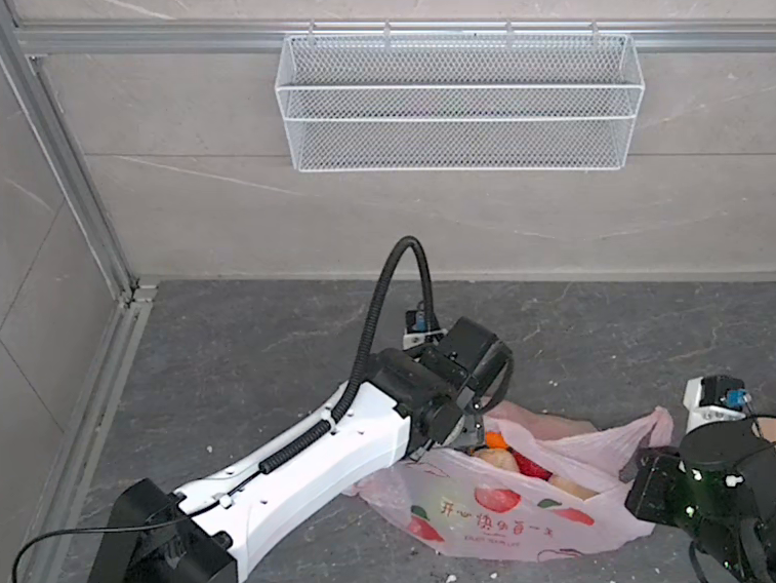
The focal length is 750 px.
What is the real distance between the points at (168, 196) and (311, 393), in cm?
37.0
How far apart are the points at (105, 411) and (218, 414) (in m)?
0.176
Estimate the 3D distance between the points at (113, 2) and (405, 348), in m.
0.592
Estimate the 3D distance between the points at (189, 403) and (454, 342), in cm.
56.3
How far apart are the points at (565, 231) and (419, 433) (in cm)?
66.4
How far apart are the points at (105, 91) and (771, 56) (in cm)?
88.5
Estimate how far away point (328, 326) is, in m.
1.165
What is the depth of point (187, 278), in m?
1.257
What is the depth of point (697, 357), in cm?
113.6
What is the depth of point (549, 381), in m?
1.098
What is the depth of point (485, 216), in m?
1.172
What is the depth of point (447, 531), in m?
0.892
